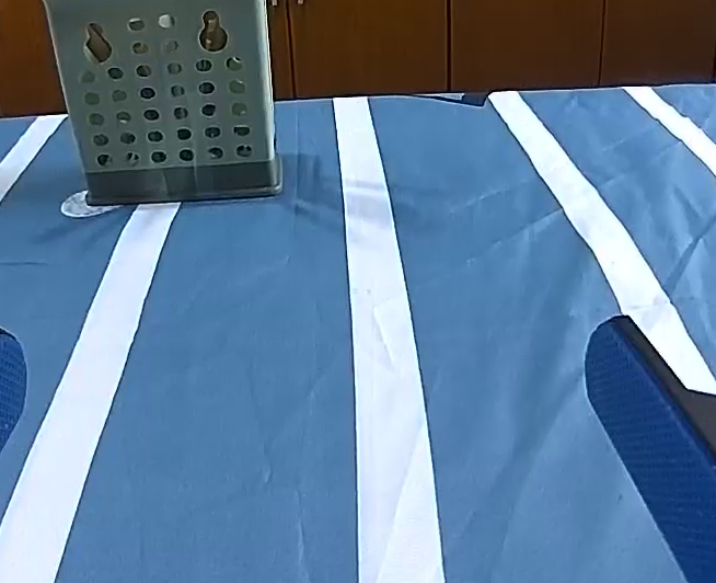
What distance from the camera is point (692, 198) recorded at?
1.323 ft

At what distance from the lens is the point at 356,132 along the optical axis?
50.2 cm

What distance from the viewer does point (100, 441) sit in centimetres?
26.5

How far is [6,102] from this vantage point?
149.7 cm

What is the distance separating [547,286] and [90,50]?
0.294 meters

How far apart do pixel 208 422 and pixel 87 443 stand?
5.2 centimetres

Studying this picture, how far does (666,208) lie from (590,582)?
26.4 cm

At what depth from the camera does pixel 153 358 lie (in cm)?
30.6

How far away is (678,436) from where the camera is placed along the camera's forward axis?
0.291ft

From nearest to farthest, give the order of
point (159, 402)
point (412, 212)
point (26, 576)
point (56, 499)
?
point (26, 576)
point (56, 499)
point (159, 402)
point (412, 212)

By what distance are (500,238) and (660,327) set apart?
0.110 metres

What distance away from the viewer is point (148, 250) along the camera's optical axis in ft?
1.236

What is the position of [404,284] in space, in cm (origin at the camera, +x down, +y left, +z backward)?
(-0.3, -2.4, -34.9)

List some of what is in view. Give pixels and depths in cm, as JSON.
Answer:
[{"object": "holder", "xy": [168, 103], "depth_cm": 38.6}]

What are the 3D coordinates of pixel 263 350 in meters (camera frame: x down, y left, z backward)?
(0.028, 0.043, -0.312)

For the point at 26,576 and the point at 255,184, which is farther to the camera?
the point at 255,184

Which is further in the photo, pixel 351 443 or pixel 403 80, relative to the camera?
pixel 403 80

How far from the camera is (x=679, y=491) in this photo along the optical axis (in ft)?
0.286
